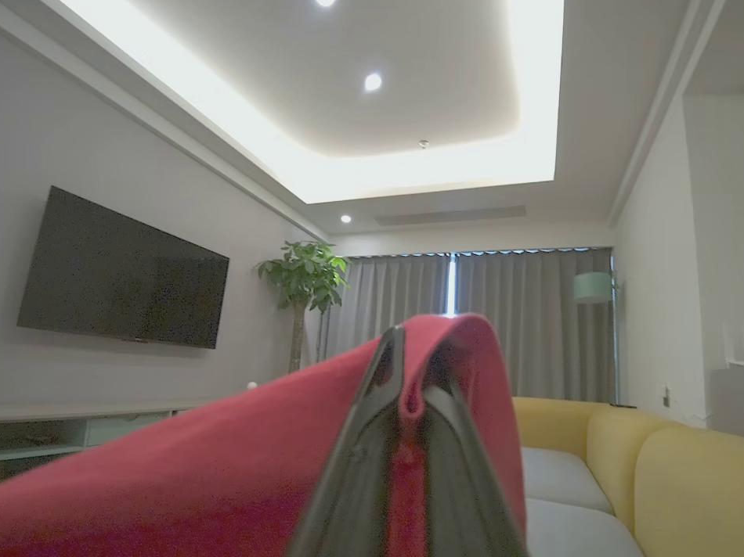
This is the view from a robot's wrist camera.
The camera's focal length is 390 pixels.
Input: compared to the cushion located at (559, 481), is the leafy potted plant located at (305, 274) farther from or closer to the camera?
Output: farther
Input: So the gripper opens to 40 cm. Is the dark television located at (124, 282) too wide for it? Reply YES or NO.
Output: YES.
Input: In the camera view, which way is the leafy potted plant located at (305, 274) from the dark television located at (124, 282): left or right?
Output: right
